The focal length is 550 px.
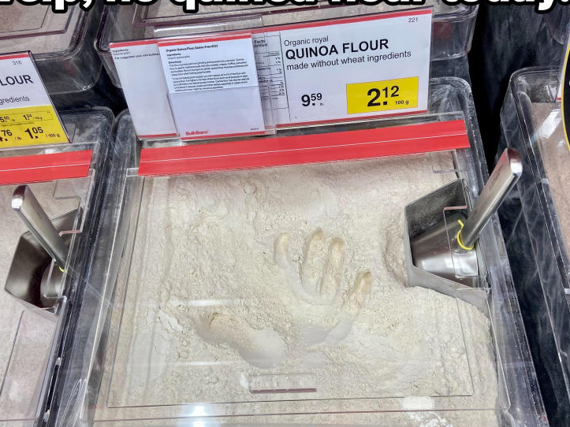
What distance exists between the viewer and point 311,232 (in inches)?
32.1

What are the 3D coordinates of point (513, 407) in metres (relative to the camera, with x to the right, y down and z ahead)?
(0.27, 0.23, 0.65)

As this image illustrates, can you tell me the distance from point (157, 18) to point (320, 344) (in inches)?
20.0

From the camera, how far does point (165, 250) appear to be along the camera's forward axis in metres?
0.82

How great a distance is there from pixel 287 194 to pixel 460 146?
27 centimetres

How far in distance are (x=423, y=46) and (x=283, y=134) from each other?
0.25 meters

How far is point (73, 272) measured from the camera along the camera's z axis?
0.80 m

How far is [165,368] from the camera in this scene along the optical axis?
28.1 inches

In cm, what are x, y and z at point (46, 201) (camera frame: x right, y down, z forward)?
(-38, -2, 88)

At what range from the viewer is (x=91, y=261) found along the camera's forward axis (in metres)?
0.81

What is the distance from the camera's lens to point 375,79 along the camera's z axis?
2.57 feet

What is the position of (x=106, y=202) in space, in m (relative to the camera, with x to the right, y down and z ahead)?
(-0.28, -0.02, 0.87)

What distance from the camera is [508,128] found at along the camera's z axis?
35.5 inches

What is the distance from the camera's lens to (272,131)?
2.78 feet

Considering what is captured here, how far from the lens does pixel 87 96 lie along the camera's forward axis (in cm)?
93

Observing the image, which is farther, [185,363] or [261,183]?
[261,183]

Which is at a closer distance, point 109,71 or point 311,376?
point 311,376

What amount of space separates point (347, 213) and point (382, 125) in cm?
15

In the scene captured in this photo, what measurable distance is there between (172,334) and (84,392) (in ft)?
0.43

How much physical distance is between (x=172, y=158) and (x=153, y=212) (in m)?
0.09
